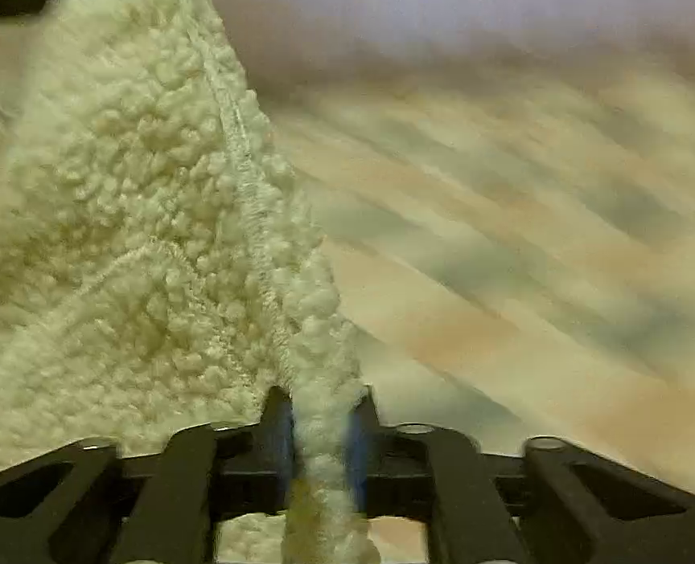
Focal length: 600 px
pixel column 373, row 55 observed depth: 1.91 m
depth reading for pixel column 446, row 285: 0.85 m
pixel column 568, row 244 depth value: 0.85 m
